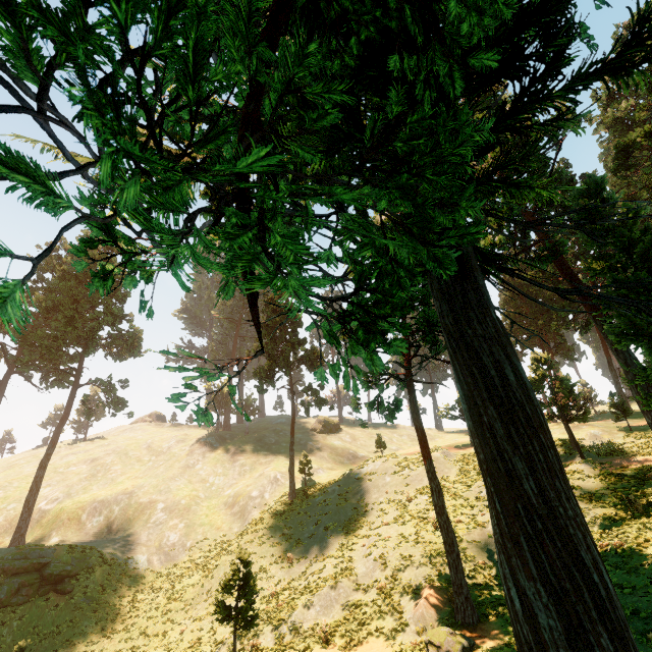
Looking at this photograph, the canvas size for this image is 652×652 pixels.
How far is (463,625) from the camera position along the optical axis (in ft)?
42.3

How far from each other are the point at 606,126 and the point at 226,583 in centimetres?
5315

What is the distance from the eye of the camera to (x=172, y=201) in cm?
110

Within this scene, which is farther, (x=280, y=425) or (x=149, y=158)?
(x=280, y=425)

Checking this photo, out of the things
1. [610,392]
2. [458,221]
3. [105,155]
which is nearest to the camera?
[105,155]

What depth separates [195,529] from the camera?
33219mm

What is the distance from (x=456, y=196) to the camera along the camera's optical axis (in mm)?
2646

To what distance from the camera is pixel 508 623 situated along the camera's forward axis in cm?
1239

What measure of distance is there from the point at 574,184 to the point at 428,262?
4810 centimetres

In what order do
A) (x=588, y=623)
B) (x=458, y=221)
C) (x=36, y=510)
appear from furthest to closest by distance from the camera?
(x=36, y=510)
(x=588, y=623)
(x=458, y=221)

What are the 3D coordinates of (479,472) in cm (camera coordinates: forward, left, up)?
(2709, -1274, -1215)

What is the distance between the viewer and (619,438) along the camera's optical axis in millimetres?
28812

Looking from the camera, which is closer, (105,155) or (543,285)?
(105,155)

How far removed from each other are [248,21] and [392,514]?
2828 cm

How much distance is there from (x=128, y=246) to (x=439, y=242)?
124 inches

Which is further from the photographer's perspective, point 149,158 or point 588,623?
point 588,623

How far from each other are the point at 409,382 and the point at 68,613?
95.4ft

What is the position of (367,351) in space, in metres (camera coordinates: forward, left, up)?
(3.32, -0.42, -0.26)

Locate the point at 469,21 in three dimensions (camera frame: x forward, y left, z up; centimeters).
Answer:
(238, -105, 222)

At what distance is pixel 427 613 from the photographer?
13.7m

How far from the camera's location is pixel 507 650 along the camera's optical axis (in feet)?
36.6

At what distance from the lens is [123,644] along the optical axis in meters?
21.5

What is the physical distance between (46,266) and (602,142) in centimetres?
6755
